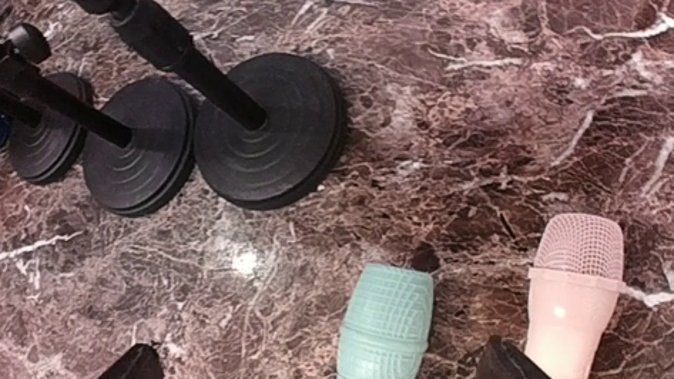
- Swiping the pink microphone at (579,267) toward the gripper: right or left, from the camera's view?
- Left
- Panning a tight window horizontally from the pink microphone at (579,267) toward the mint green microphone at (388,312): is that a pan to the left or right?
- Left
